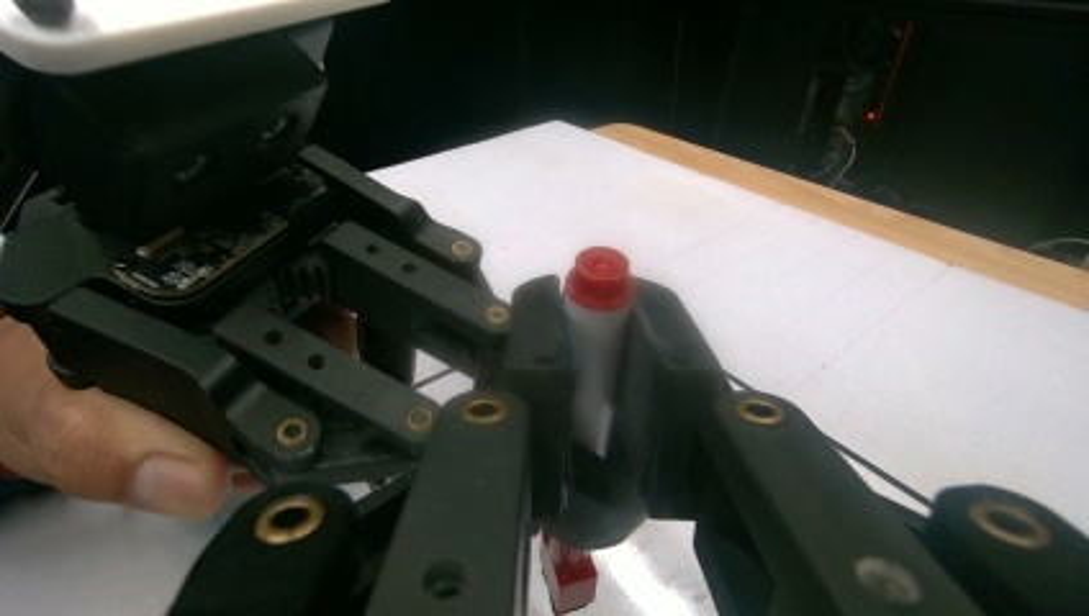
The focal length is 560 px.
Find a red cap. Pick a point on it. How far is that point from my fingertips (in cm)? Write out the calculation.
Where the fingertips would meet: pixel (587, 340), depth: about 11.2 cm
Red cap: pixel (599, 278), depth: about 9.1 cm
Forward = object depth - fingertip depth = 9.1 - 11.2 = -2.1 cm
Right of the fingertips: about 0.0 cm
Down from the fingertips: about -1.1 cm
Total distance = sqrt(forward^2 + right^2 + down^2) = sqrt((-2.1)^2 + 0.0^2 + (-1.1)^2) = 2.4 cm
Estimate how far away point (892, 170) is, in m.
1.67
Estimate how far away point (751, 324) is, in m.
0.31
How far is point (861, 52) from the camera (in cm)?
159.8
